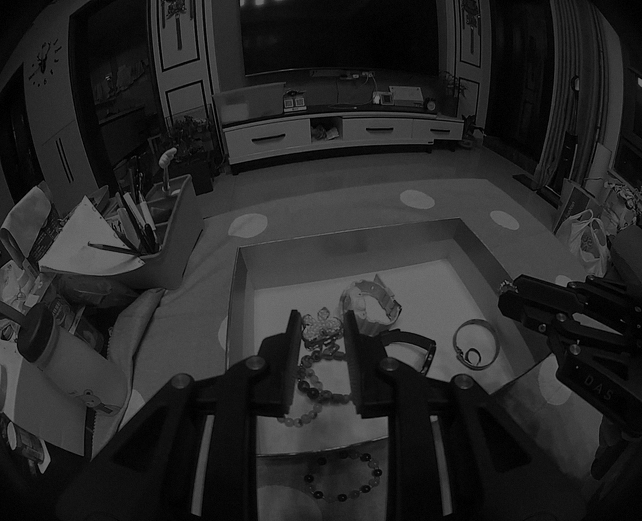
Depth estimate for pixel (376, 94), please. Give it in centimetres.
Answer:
173.0 centimeters.
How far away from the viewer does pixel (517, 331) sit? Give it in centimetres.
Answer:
18.9 centimeters.
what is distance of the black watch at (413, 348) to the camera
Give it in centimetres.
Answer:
23.3 centimeters.
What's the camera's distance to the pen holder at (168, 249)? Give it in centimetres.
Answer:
29.0 centimeters.
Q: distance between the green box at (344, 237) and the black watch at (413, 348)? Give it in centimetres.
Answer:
14.3 centimeters.
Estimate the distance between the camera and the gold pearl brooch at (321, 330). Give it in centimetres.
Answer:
12.3 centimeters.
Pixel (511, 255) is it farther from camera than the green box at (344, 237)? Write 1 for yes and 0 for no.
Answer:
1
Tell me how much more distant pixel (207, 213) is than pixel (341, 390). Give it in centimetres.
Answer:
112.1 centimeters.
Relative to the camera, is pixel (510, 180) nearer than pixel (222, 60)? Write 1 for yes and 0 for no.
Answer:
0
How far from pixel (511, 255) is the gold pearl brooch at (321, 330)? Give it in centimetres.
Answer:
38.2 centimeters.
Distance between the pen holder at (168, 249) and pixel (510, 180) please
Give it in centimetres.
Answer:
237.8 centimeters.
